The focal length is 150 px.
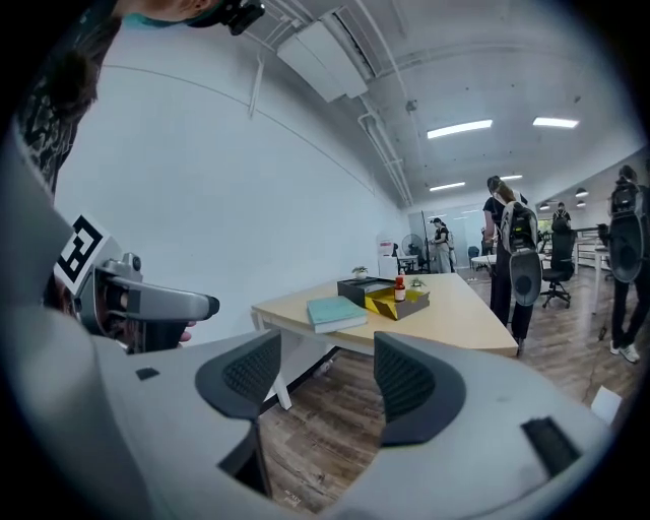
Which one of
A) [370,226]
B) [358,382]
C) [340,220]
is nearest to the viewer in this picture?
[358,382]

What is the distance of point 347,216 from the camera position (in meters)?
1.90

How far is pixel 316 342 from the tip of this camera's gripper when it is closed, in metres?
1.28

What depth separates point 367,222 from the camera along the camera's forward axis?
243.8 cm

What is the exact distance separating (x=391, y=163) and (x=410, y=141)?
1486 millimetres

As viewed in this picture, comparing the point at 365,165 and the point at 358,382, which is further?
the point at 365,165

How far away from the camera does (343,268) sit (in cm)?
167.9

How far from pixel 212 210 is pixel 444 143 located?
17.457 feet

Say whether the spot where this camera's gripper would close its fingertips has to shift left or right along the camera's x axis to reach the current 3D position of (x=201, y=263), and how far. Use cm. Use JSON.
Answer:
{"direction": "left", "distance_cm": 58.8}

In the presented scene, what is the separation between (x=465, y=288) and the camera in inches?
23.91

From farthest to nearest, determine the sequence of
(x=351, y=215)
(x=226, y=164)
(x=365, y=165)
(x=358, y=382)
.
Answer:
(x=365, y=165), (x=351, y=215), (x=358, y=382), (x=226, y=164)

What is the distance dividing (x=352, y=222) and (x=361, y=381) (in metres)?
1.75

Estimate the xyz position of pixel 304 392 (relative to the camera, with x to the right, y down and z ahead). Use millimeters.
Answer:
(-157, 1027, 926)

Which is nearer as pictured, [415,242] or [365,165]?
[365,165]

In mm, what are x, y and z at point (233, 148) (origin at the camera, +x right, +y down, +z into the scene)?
(-578, -679, 761)

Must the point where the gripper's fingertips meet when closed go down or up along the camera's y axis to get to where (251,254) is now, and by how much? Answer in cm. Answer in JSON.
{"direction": "up", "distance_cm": 6.6}

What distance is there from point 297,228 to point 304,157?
0.74 metres

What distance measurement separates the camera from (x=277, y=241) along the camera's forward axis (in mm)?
1008

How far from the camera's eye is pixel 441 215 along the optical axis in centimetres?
474.5

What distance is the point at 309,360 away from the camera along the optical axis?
1.10 meters

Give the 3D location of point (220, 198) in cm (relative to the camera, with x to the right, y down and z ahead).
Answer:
(-56.9, -31.8, 71.5)

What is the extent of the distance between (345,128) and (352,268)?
8.311 feet

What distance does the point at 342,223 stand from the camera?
69.42 inches

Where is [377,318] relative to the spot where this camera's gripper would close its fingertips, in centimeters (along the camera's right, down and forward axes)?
(18.6, 15.9, 38.2)

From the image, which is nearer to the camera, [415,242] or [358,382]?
[358,382]

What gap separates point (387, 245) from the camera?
8.709ft

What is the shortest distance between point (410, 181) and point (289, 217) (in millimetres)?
6024
